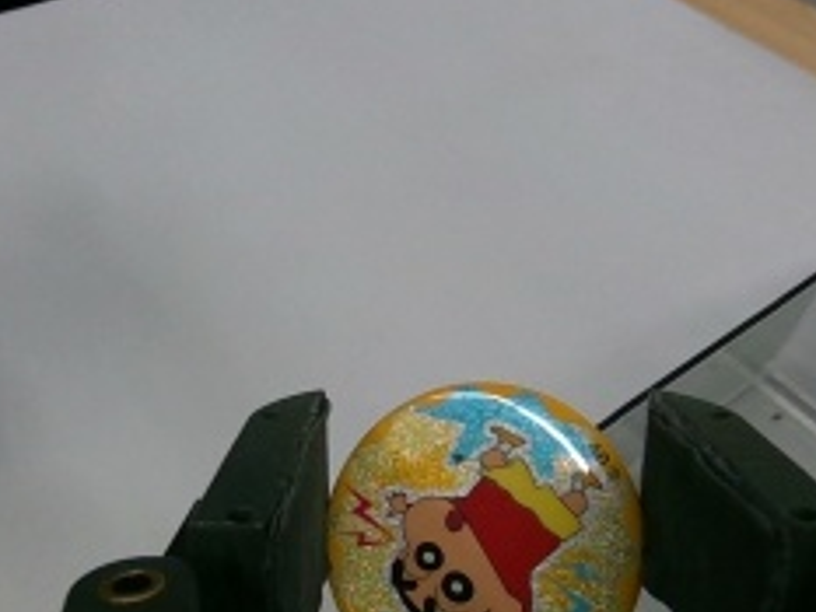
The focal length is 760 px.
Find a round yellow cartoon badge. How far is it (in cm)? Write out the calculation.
Position in the image: (485, 515)
Edges: (330, 543), (639, 543)
Apparent span = 639 - 330 = 309 px
True span ≈ 3.7 cm
Distance from the camera = focal length × true span / apparent span = 760 × 3.7 / 309 = 9.1 cm
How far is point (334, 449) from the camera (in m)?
0.220
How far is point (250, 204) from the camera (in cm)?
28.3
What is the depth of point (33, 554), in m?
0.198
